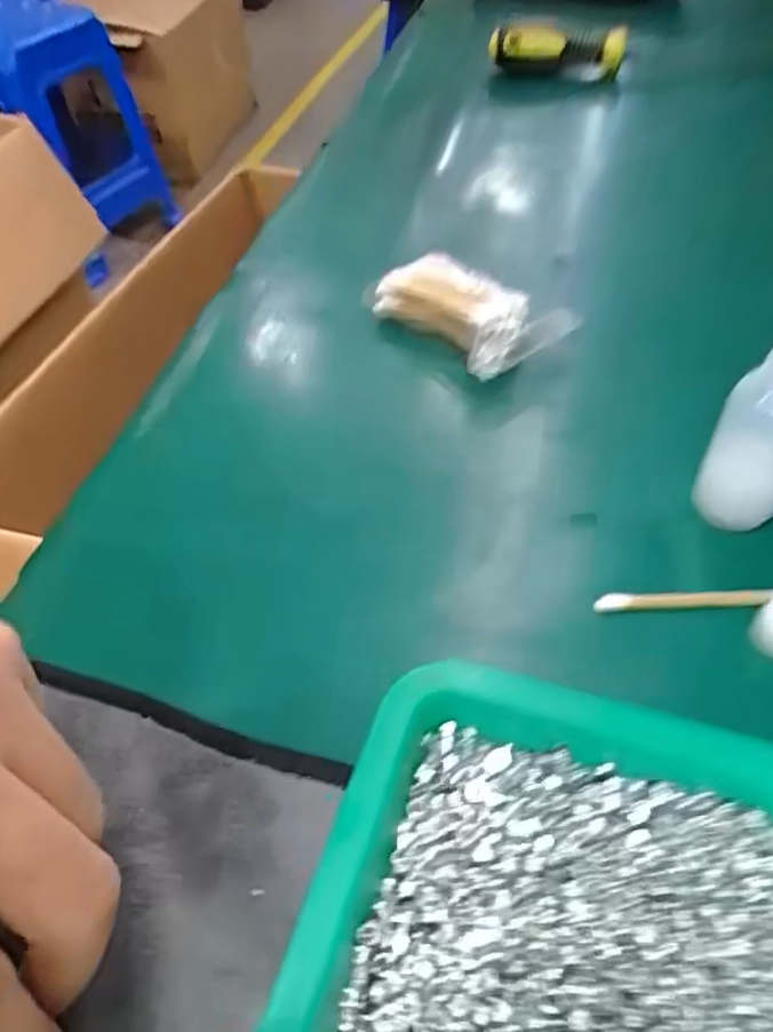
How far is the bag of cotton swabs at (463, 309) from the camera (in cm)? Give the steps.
Opposite edges: (382, 275), (543, 349)
Real size ~ 8.4 cm
Apparent size = sqrt((543 - 382)**2 + (349 - 275)**2) = 177 px
Focal length ~ 720 px
Distance = focal length * real size / apparent size = 720 * 8.4 / 177 = 34.2 cm
